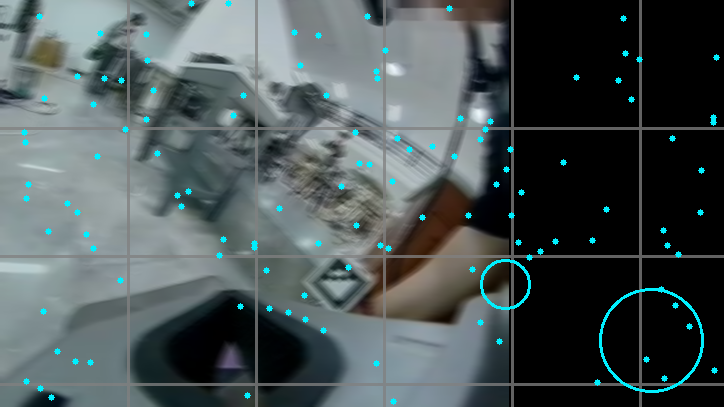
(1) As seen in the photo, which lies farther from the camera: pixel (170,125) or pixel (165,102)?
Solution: pixel (170,125)
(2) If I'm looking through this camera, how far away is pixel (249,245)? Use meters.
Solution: 0.96 meters
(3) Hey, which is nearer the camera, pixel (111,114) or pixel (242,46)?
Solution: pixel (111,114)
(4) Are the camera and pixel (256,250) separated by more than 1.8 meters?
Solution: no
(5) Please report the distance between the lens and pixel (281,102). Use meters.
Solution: 1.71 meters
